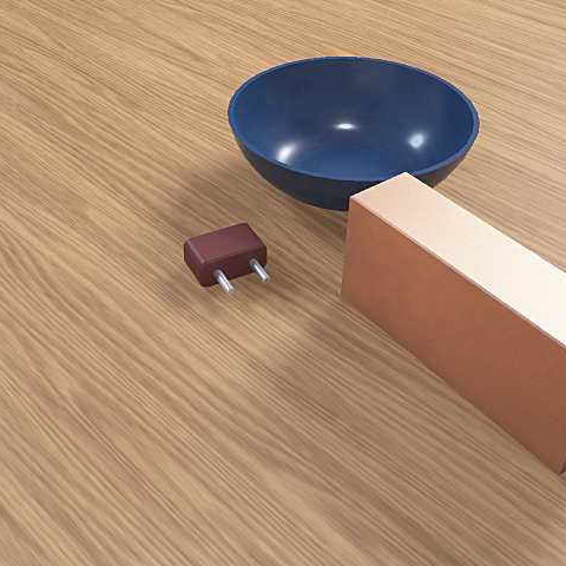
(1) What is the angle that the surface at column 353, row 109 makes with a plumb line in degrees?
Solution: Approx. 43°.
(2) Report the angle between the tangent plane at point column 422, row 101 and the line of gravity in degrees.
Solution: Approx. 27°.
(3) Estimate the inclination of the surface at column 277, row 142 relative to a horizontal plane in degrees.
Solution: Approx. 41°.
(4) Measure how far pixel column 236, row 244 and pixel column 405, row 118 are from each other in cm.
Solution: Approx. 16 cm.
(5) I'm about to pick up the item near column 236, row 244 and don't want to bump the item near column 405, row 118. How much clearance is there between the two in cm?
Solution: Approx. 3 cm.
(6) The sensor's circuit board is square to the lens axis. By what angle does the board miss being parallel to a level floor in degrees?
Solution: Approx. 49°.
